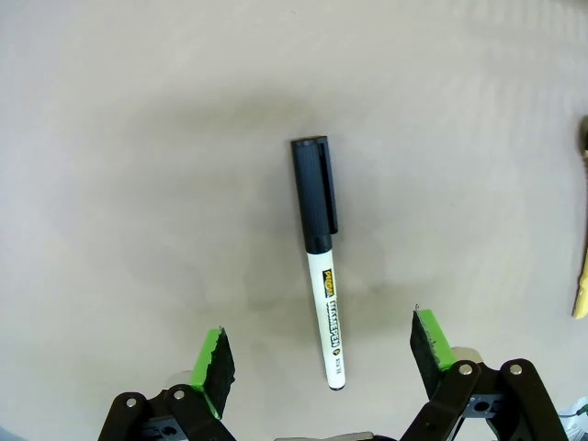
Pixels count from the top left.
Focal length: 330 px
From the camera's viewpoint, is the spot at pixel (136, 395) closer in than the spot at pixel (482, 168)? yes
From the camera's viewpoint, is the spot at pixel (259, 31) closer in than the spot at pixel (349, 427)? yes
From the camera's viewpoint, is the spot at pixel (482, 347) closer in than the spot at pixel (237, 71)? no
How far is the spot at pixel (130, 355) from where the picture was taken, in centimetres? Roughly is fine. Maybe 17 cm.
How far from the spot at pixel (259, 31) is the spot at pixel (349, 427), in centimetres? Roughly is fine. My estimate is 24 cm.
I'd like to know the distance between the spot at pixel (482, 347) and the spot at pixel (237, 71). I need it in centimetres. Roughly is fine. I'd say 21 cm.
